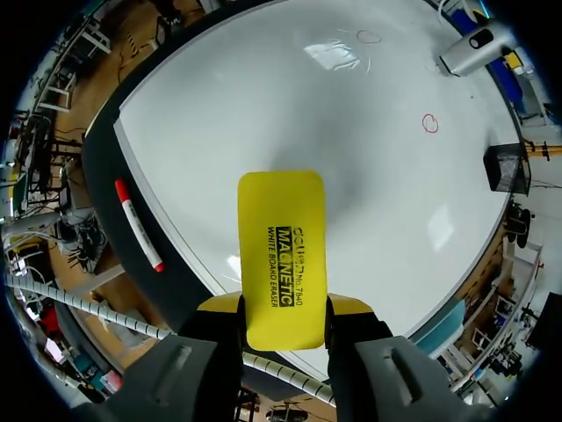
The white marker at (139,224) has a depth from the camera of 18.7 centimeters.
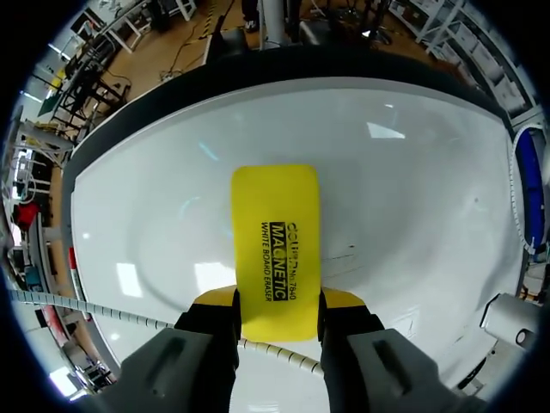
The eraser at (276,245) has a depth from the camera of 8.9 centimeters.
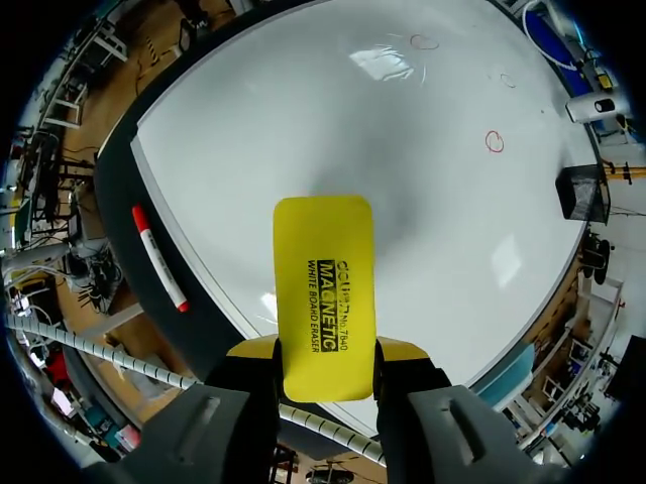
The spot at pixel (309,66) has a depth from the camera of 16.4 centimeters.
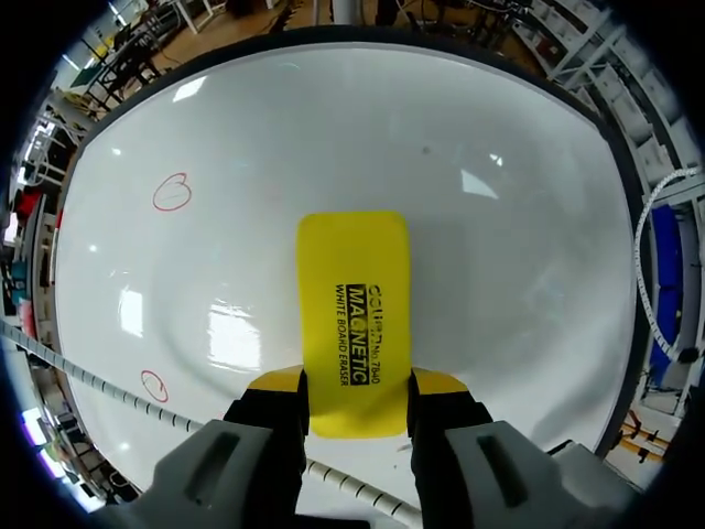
The spot at pixel (512,203) has a depth from the camera of 12.8 centimeters.
